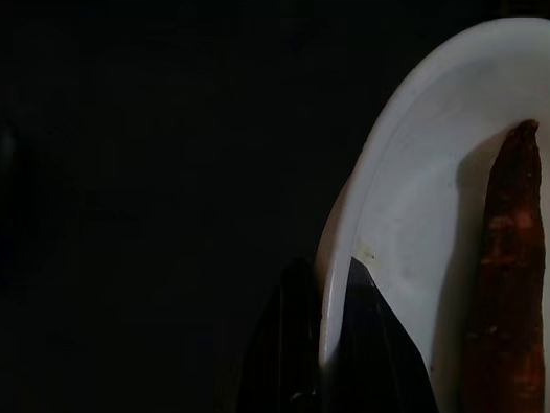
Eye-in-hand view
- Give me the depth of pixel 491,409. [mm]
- I'd say 120 millimeters.
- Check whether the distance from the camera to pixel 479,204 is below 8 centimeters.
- No
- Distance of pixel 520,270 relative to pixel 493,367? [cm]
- Looks like 2.9 centimeters.
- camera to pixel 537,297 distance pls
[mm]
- That's 123 millimeters.
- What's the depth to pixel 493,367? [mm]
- I'd say 120 millimeters.
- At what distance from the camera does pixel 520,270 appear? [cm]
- The depth is 12.2 centimeters.
